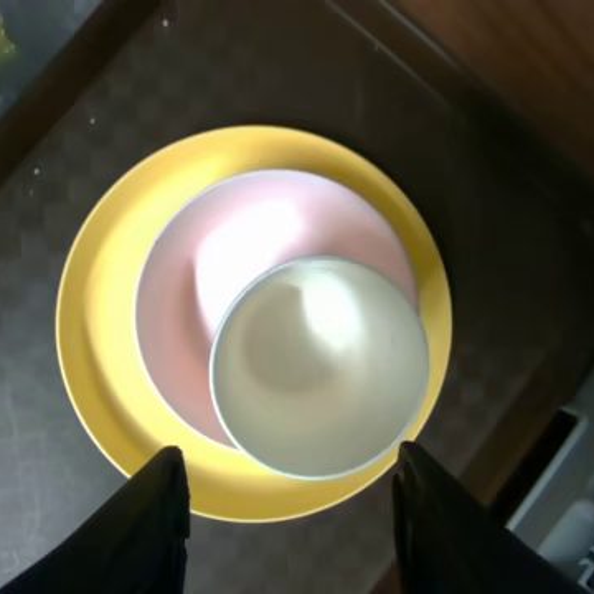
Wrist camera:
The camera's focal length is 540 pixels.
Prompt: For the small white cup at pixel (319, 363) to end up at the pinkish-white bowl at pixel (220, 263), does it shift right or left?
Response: left

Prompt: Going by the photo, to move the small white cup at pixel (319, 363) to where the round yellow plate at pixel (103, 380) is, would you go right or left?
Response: left

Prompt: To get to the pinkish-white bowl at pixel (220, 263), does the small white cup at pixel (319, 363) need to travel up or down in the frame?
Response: up

